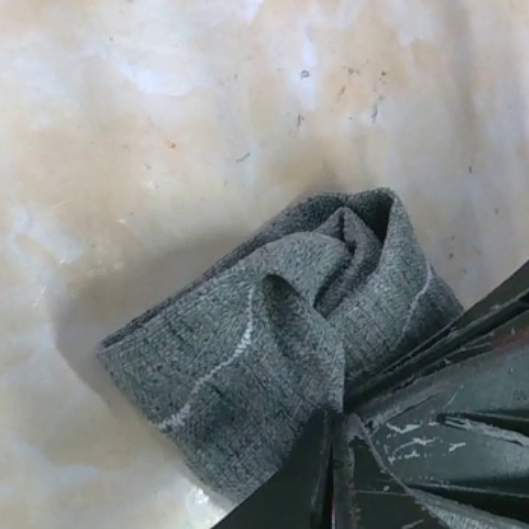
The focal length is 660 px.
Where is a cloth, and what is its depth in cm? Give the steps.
Position in the image: (290, 323)
Edge pixels: (161, 429), (410, 222)
Span in the image = √((410 - 161)² + (429 - 222)²) = 324 px
Physical span ≈ 7.4 cm
Distance = focal length × physical span / span in the image = 660 × 7.4 / 324 = 15.1 cm
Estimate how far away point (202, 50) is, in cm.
15.1
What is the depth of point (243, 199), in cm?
16.0
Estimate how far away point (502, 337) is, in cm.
14.4
